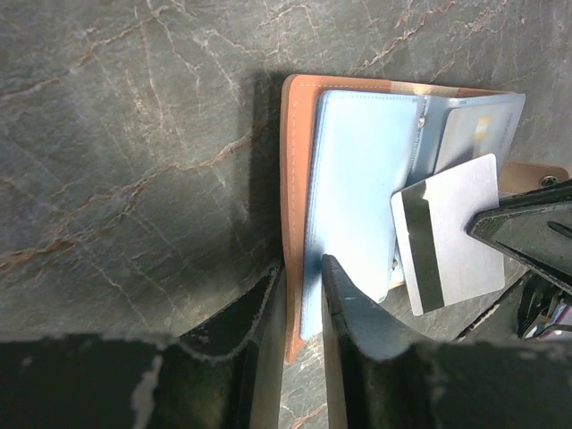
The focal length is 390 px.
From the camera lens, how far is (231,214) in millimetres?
131

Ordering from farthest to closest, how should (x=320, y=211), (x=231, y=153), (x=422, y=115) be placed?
(x=422, y=115)
(x=320, y=211)
(x=231, y=153)

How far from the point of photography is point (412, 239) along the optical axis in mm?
184

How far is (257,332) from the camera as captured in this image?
0.259ft

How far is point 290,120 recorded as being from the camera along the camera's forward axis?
0.123 meters

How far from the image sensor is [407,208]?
175 mm

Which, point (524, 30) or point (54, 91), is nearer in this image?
point (54, 91)

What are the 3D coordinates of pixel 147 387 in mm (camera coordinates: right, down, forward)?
(-11, 14, 32)

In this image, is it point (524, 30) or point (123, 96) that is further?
point (524, 30)

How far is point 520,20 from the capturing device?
0.654 ft

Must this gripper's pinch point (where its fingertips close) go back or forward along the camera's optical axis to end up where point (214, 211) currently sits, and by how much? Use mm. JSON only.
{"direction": "back", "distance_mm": 23}

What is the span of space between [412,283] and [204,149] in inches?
5.22

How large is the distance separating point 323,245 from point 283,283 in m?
0.027

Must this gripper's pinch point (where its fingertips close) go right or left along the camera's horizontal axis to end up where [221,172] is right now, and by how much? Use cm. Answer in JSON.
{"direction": "left", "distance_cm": 2.6}

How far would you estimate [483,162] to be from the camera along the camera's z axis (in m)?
0.177

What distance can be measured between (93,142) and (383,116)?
4.00 inches

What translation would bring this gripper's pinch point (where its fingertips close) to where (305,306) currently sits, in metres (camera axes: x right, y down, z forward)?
(0.002, 0.018, 0.006)

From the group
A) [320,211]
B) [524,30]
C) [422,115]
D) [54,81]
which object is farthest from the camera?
[524,30]

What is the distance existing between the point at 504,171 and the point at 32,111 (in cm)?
25.1

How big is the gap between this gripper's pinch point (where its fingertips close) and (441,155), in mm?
82

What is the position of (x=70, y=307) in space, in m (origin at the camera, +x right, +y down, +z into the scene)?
(-0.059, 0.026, 0.109)

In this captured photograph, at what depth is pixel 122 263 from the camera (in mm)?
114

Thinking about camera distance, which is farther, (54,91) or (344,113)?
(344,113)

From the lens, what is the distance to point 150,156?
108 millimetres

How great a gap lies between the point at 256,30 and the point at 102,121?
51mm

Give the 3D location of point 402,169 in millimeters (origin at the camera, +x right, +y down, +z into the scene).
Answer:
(51, -20, 167)
